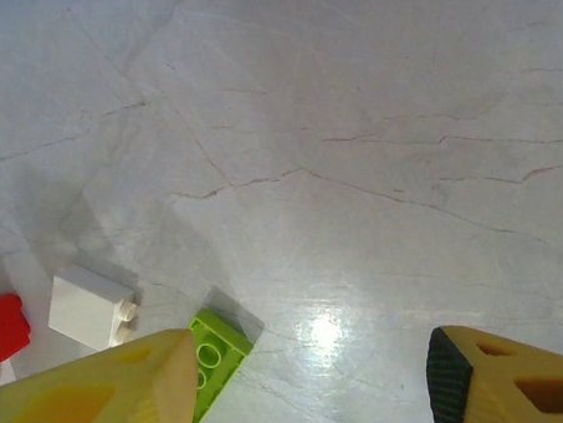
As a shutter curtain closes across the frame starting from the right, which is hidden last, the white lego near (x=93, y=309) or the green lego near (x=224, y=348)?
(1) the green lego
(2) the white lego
(2) the white lego
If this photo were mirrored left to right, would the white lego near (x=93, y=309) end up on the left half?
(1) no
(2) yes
(1) no
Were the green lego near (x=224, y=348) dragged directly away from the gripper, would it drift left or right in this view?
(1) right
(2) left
(2) left
